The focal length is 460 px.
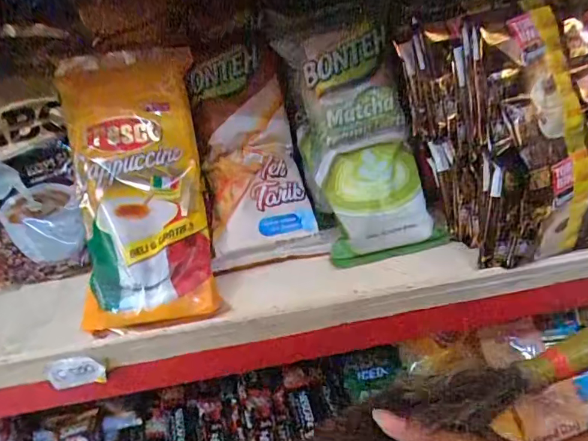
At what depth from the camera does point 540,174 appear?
1.248ft

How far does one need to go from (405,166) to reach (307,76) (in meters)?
0.136

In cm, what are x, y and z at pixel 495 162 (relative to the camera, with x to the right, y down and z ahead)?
(17.0, -4.9, 39.0)

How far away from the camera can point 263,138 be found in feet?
1.635

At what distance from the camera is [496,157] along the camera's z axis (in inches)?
15.37

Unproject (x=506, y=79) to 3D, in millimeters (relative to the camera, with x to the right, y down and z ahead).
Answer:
(171, -114, 374)

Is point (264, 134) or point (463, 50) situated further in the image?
point (264, 134)

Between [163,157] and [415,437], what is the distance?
32.1 centimetres

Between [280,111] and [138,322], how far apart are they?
261mm

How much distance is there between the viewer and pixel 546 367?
307 millimetres

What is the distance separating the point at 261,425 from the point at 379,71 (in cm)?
48.6

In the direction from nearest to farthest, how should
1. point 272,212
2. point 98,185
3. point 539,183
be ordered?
point 539,183 < point 98,185 < point 272,212

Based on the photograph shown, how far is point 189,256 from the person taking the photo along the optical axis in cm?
43.1

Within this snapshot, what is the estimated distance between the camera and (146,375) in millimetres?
418

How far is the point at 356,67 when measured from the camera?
454 mm

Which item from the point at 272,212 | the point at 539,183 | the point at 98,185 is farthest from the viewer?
the point at 272,212

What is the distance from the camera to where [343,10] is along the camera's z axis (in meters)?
0.425

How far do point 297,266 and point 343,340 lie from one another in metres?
0.086

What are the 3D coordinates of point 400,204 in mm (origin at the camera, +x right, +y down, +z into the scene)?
(107, -17, 468)

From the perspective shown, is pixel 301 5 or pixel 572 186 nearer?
pixel 572 186

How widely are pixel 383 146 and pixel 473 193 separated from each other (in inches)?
4.06

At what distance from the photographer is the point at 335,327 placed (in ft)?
1.395
